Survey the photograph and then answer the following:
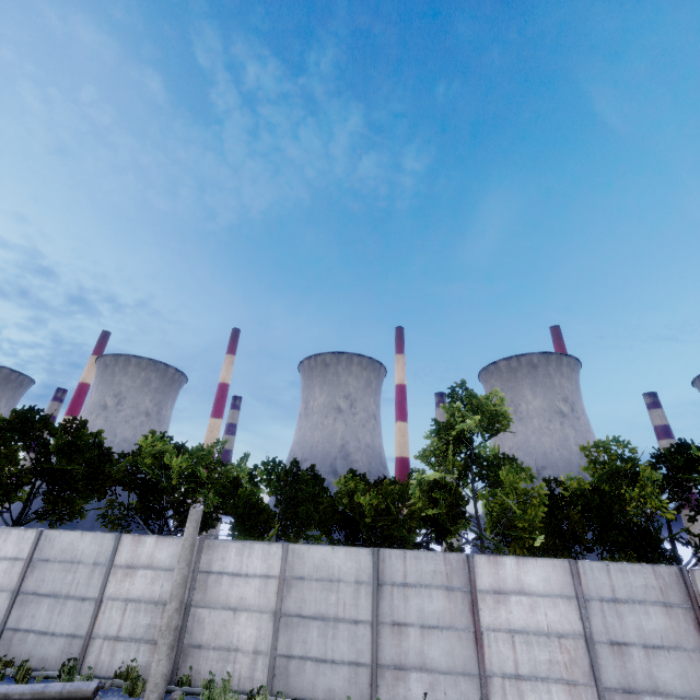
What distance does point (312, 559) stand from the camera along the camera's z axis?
11.0m

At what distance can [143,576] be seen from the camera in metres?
11.4

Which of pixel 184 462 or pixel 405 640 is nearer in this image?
pixel 405 640

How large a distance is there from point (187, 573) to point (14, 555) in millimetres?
6963

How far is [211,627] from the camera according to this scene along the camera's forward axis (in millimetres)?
10523

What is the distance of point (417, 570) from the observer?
35.3ft

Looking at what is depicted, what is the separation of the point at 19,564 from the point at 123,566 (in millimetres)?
3774

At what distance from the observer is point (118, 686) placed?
9820 mm

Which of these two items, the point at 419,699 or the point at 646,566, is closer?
the point at 419,699

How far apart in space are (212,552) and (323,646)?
4.40 metres

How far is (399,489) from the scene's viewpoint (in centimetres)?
1491

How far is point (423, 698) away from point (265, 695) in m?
4.33

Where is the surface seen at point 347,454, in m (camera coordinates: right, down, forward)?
(-0.60, 22.96, 76.94)

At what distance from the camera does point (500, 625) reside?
9.87m

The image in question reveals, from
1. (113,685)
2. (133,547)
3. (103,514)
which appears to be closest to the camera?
(113,685)

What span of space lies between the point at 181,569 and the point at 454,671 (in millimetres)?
8179

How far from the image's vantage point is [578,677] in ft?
30.1

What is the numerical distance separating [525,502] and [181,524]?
16383mm

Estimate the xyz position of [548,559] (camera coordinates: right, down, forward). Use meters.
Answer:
(5.95, 6.27, 10.48)

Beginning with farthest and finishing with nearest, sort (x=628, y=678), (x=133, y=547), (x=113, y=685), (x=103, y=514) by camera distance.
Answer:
(x=103, y=514)
(x=133, y=547)
(x=113, y=685)
(x=628, y=678)

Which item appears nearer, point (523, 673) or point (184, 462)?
point (523, 673)

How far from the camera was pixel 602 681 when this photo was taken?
9.06 meters

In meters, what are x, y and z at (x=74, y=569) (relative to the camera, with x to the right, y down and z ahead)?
(-9.19, 7.33, 11.70)
